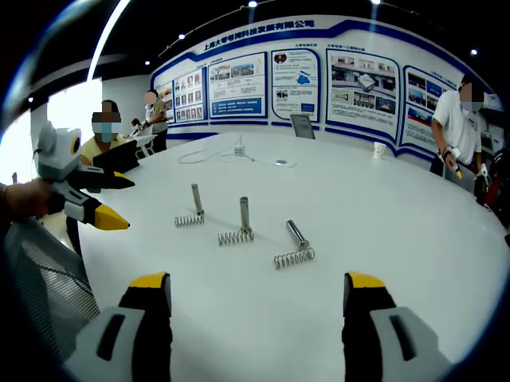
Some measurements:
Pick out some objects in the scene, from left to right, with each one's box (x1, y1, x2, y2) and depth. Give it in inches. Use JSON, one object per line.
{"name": "metal spring", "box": [175, 215, 204, 227], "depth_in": 11.0}
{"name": "silver metal pin", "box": [191, 184, 204, 216], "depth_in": 10.6}
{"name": "metal spring", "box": [218, 231, 254, 246], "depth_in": 9.5}
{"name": "white power adapter", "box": [234, 144, 246, 157], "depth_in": 23.4}
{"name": "silver metal pin", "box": [240, 197, 251, 233], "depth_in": 9.4}
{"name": "metal spring", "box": [274, 248, 315, 269], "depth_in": 7.7}
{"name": "silver metal pin", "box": [286, 220, 309, 251], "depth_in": 8.4}
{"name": "gray tablet", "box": [290, 115, 315, 139], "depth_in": 53.0}
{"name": "white paper cup", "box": [373, 142, 386, 158], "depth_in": 26.3}

